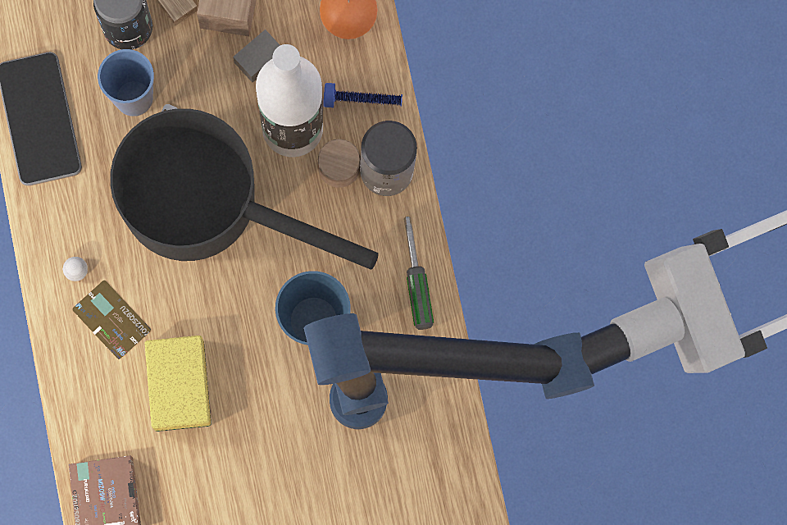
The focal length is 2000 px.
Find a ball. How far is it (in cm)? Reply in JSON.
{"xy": [75, 268], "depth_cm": 241.0}
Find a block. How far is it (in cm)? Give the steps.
Position in the image: (256, 55)
Edges: (242, 70), (275, 39)
Span in pixels = √((275 - 242)² + (70 - 39)²) = 45 px
Real span ≈ 5.6 cm
Depth = focal length × real span / span in pixels = 2000 × 5.6 / 45 = 248.9 cm
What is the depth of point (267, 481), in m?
2.398
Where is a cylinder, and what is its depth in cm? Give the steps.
Position in the image: (338, 163)
Edges: (339, 139), (339, 187)
Span in pixels = 187 - 139 = 48 px
Real span ≈ 5.8 cm
Depth = focal length × real span / span in pixels = 2000 × 5.8 / 48 = 241.7 cm
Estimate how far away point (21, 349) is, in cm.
332.1
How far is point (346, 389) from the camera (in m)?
2.131
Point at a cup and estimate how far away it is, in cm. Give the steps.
Position in the image: (309, 302)
Edges: (280, 325), (338, 281)
Span in pixels = √((338 - 280)² + (325 - 281)²) = 73 px
Real span ≈ 8.7 cm
Depth = focal length × real span / span in pixels = 2000 × 8.7 / 73 = 238.4 cm
